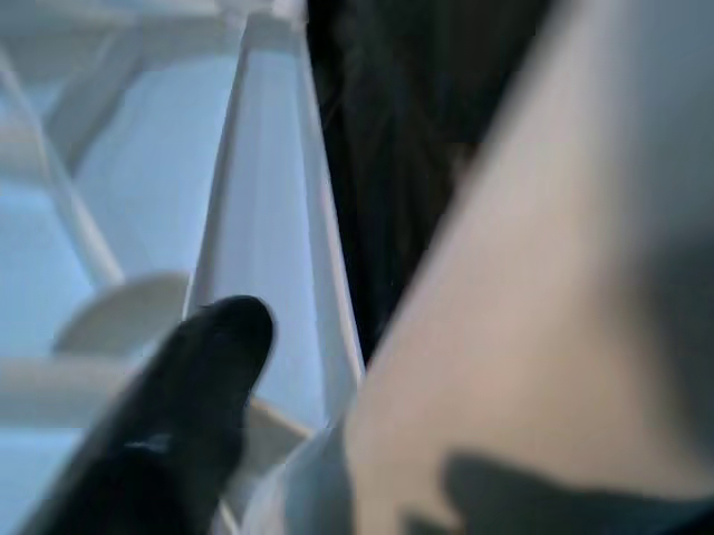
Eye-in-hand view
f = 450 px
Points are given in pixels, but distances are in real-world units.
**How much distance lies between the spot at [630, 254] and the spot at [661, 417], point to point? Reply in plain English.**
Straight line: 2.8 centimetres.

**Distance from the spot at [692, 461] to the spot at [625, 194]? Reply in plain English.**
Approximately 4.7 centimetres.

**How far apart are the spot at [703, 282] and the spot at [607, 198] in real space, point to point? Reply in plain English.**
Estimated: 2.2 centimetres.

**camera to the spot at [703, 282] distance pls
Reply in plain English.**
Depth: 7.9 centimetres.

**Let me know the depth of the spot at [607, 198]. Reply in plain English.**
8.6 centimetres, roughly.

**How much distance separates the camera from the spot at [692, 461]? Reply in plain English.**
7.3 centimetres or so.

**what is distance of the spot at [661, 417] to the camera
Reply in plain English.**
About 7.5 centimetres.

